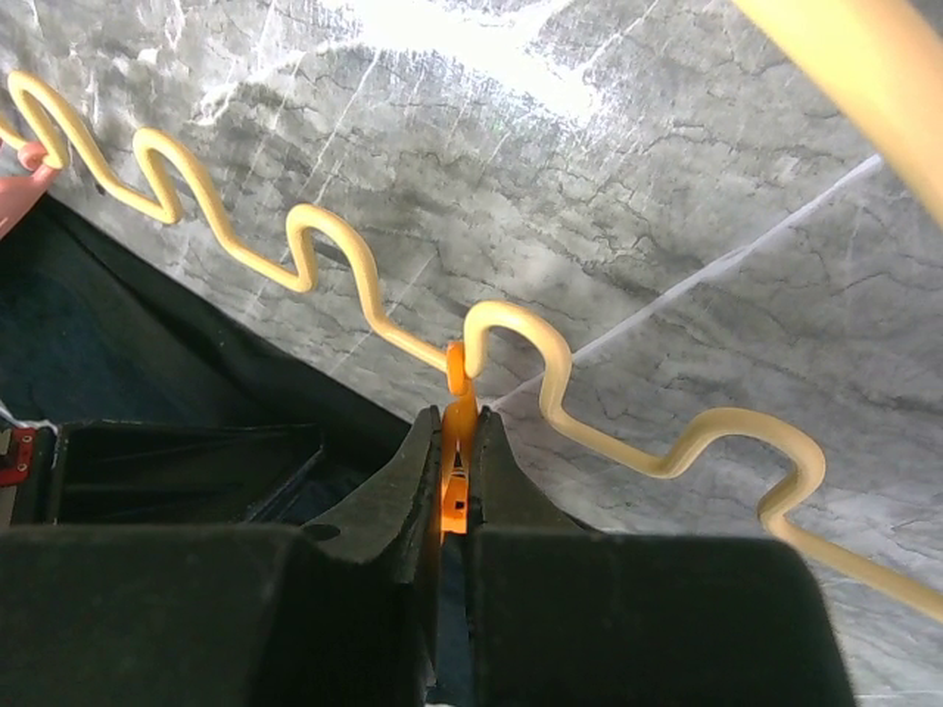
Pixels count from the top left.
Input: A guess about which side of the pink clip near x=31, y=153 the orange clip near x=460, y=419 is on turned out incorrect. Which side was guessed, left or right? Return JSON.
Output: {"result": "left"}
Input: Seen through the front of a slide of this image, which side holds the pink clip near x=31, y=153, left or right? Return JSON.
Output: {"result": "left"}
